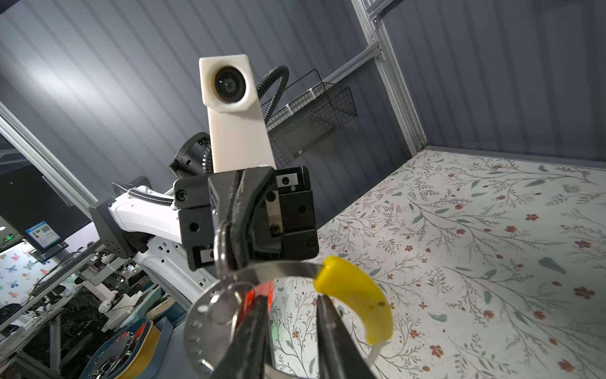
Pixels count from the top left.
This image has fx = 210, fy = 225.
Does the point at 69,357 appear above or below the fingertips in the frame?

Below.

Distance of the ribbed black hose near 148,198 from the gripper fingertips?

341 millimetres.

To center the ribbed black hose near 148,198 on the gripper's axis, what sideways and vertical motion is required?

Left: 228 millimetres, then down: 85 millimetres.

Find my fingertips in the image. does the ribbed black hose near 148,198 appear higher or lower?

Higher.

